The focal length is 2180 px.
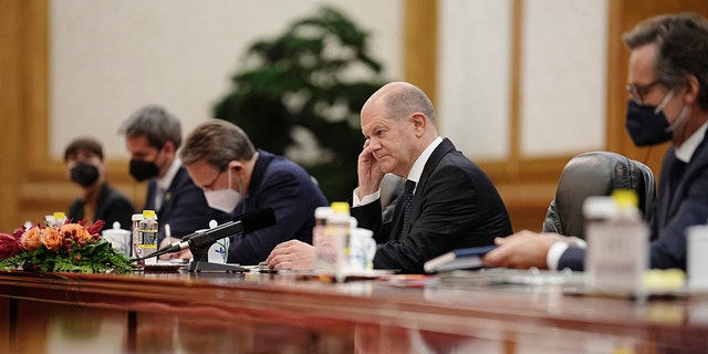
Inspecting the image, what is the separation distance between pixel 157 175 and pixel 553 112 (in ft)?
8.30

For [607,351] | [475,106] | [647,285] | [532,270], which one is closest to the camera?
[607,351]

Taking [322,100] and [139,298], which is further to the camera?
[322,100]

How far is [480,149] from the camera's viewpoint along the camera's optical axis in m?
15.2

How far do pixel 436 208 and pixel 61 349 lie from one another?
4.55 feet

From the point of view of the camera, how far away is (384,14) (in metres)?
17.3

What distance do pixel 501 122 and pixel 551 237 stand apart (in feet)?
30.3

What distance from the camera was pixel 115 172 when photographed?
1656 cm

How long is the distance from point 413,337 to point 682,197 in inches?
57.5

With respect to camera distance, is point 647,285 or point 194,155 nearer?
point 647,285

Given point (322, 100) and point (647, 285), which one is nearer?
point (647, 285)

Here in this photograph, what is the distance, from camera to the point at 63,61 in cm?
1650

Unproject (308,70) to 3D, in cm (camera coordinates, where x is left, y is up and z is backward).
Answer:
(30, 69, -1419)

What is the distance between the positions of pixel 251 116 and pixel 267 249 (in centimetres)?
447

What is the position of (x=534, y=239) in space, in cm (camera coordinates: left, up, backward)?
(-44, -15, -533)

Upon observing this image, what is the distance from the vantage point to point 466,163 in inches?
286

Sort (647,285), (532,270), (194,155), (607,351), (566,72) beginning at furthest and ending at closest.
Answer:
1. (566,72)
2. (194,155)
3. (532,270)
4. (647,285)
5. (607,351)

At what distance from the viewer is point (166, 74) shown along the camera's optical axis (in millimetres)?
16797

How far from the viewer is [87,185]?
13.2 m

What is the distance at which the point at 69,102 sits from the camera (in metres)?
16.5

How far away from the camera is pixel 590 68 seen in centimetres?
1236

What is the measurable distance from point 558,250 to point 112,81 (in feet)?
38.1

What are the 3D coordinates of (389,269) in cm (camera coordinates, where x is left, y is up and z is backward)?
(-11, -29, -685)
